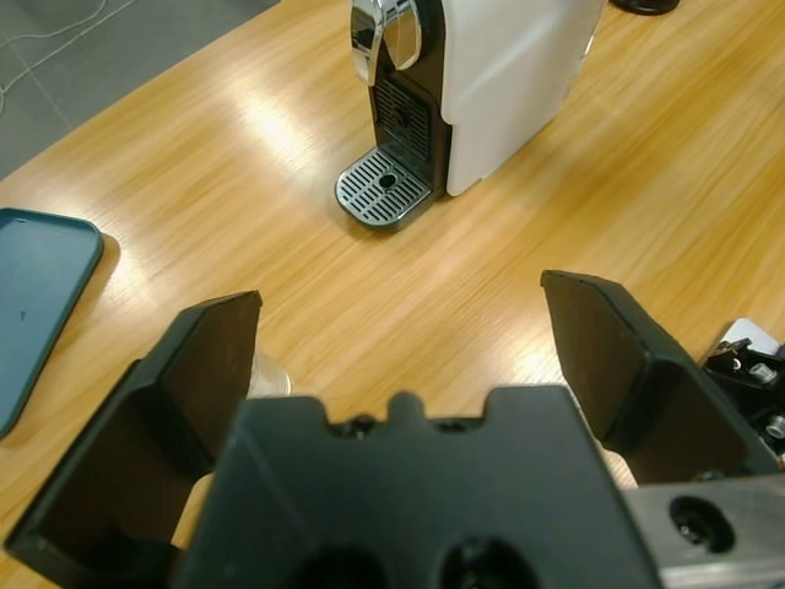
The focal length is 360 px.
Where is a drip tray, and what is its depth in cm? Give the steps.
Location: (377, 190)
Opposite edges: (348, 169), (413, 218)
Span in pixels = √((413 - 348)² + (218 - 169)²) = 81 px
Physical span ≈ 8.6 cm
Depth = focal length · physical span / span in pixels = 360 · 8.6 / 81 = 38.2 cm
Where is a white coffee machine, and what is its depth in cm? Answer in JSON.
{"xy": [467, 76], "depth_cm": 25.9}
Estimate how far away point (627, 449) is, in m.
0.088
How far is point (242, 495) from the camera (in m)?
0.047
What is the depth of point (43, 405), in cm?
32.9
